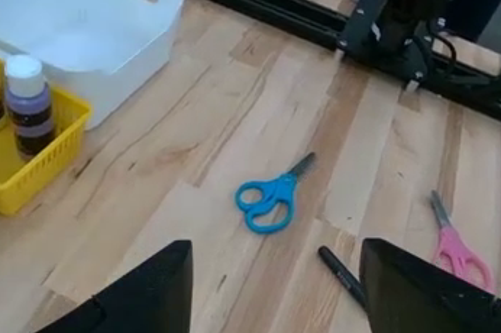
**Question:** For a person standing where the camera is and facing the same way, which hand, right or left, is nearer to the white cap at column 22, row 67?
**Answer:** Left

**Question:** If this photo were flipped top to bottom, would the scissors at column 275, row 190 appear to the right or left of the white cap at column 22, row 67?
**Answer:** Right

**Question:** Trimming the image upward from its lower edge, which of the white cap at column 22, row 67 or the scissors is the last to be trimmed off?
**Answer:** The white cap

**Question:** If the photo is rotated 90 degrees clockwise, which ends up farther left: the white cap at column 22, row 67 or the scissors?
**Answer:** The scissors

